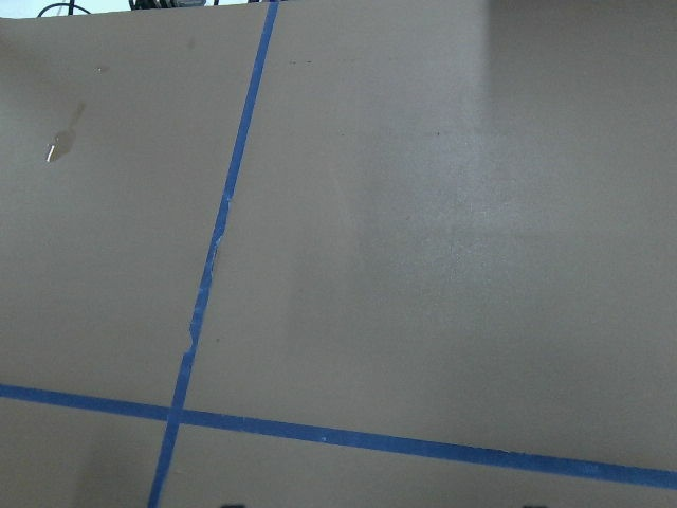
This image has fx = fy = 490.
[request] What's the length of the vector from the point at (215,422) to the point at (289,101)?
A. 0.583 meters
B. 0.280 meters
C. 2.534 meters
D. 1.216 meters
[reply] B
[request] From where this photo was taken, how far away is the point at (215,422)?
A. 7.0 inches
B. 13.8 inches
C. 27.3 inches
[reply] B
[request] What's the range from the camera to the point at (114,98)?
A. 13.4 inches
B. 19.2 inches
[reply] B
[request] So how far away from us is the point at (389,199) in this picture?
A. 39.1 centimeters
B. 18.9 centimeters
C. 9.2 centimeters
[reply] A
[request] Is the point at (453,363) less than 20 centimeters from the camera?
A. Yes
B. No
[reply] B
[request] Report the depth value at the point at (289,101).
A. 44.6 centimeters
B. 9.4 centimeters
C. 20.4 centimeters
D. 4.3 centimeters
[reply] A
